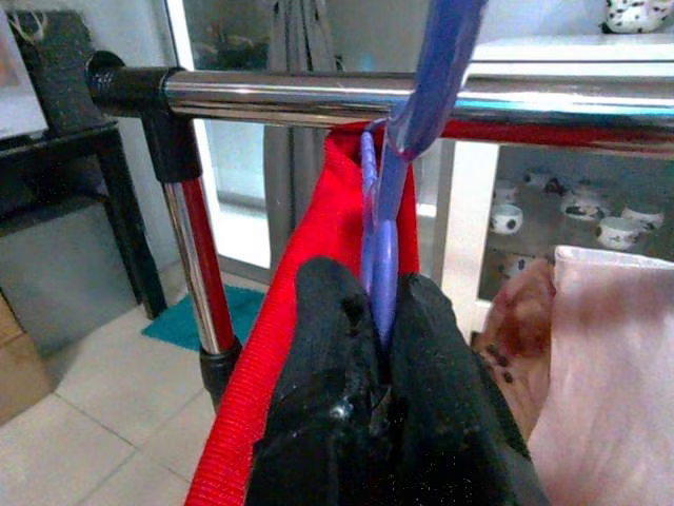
1. From this vantage point, how far off is the point at [94, 480]? Tell me briefly.
The point at [94, 480] is at a depth of 37.0 inches.
2. From this vantage point, how far off is the rail located at [315, 97]? Tell me briefly.
The rail located at [315, 97] is at a depth of 6.3 inches.
3. From this vantage point, how far off is the point at [291, 51]? Tell me briefly.
The point at [291, 51] is at a depth of 37.2 inches.
4. From this vantage point, how far off is the point at [114, 111]? Tell me briefly.
The point at [114, 111] is at a depth of 8.7 inches.
5. From this vantage point, how far off is the point at [580, 380]? Tell me briefly.
The point at [580, 380] is at a depth of 10.5 inches.
6. From this vantage point, how far off is the point at [322, 180]? Tell me briefly.
The point at [322, 180] is at a depth of 6.5 inches.
7. how far away is the point at [220, 74] from the camera in this shot
Tell me briefly.
The point at [220, 74] lies at roughly 7.3 inches from the camera.
8. I'd like the distance from the camera to the point at [343, 245]. Tell me briefly.
The camera sees the point at [343, 245] at a depth of 5.7 inches.
